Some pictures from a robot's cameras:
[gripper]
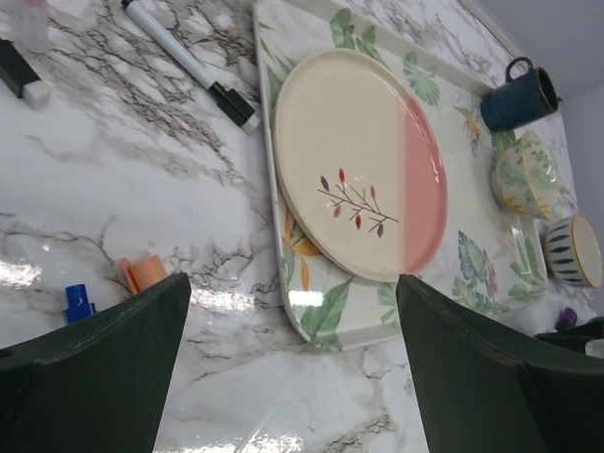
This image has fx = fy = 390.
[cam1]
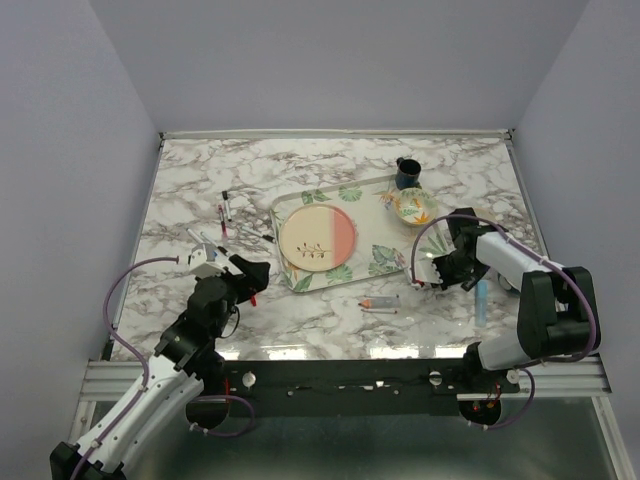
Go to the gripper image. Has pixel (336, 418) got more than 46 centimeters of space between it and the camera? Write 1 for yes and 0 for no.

0

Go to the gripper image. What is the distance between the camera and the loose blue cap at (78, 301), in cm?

18.9

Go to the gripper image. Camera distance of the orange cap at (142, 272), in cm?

20.4

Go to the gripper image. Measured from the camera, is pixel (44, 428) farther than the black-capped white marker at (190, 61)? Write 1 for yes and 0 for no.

0

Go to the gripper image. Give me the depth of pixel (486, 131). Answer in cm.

53.5

